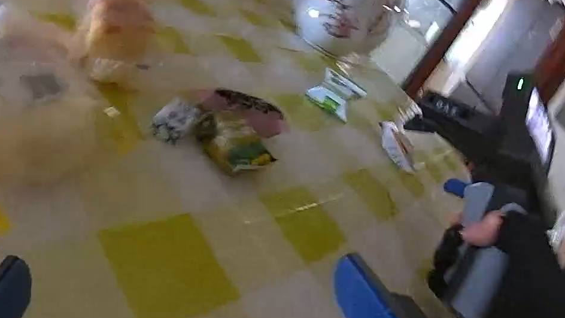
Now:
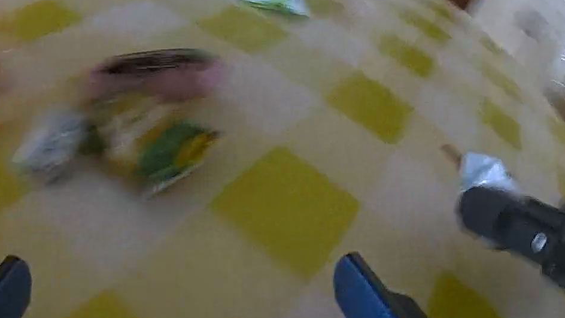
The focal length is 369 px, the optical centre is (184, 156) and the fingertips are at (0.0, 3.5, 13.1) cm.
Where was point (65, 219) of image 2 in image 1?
[173, 164]
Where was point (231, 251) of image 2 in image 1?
[266, 226]
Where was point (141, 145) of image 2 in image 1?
[234, 142]
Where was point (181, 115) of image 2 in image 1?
[259, 139]
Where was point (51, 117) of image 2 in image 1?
[176, 101]
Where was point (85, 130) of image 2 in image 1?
[197, 119]
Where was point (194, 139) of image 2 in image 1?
[264, 155]
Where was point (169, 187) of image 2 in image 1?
[244, 170]
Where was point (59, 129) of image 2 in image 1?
[181, 110]
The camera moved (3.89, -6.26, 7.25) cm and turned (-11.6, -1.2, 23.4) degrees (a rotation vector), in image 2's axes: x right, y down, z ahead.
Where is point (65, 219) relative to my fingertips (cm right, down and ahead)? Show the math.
Match in image 1: (173, 164)
Lens distortion: small
Corrected for the turn = (173, 164) rotated by (11.6, 1.2, -23.4) degrees = (169, 93)
Disparity in y = 93 - 219 = -126 px
Pixels from centre = 93 - 156 = -63 px
Depth = (focal length * move down - pixels from centre * move ahead) / disparity = (369 * (-6.26) - (-63) * 7.25) / (-126) = (-2309.94 - (-456.75)) / (-126) = -1853.19 / (-126) = 14.7 cm
Right of the camera: about -5.0 cm
Down from the camera: about 2.6 cm
Offset = (right, down, depth) - fingertips = (-5.0, 2.6, 14.7) - (0.0, 3.5, 13.1) = (-5.0, -0.9, 1.6) cm
If I closed now, would that point be between the fingertips? no
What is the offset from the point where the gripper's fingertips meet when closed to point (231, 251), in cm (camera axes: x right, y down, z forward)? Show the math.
Match in image 1: (266, 226)
Lens distortion: small
Corrected for the turn = (266, 226) rotated by (11.6, 1.2, -23.4) degrees = (279, 113)
Disparity in y = 113 - 251 = -138 px
Pixels from centre = 113 - 156 = -43 px
Depth = (focal length * move down - pixels from centre * move ahead) / disparity = (369 * (-6.26) - (-43) * 7.25) / (-138) = (-2309.94 - (-311.75)) / (-138) = -1998.19 / (-138) = 14.5 cm
Right of the camera: about 1.9 cm
Down from the camera: about 3.9 cm
Offset = (right, down, depth) - fingertips = (1.9, 3.9, 14.5) - (0.0, 3.5, 13.1) = (1.9, 0.4, 1.4) cm
If I closed now, would that point be between the fingertips? maybe
